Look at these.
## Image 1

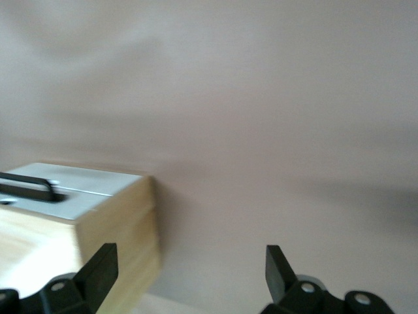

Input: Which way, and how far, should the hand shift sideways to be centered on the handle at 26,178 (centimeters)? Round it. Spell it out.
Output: thirty-one centimetres to the left
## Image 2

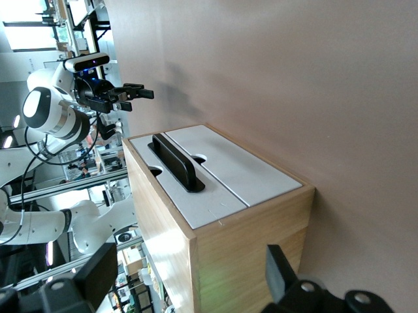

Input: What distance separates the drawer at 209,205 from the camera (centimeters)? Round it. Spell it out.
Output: thirty-three centimetres
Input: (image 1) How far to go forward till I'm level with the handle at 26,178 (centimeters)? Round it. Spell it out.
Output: twenty-eight centimetres
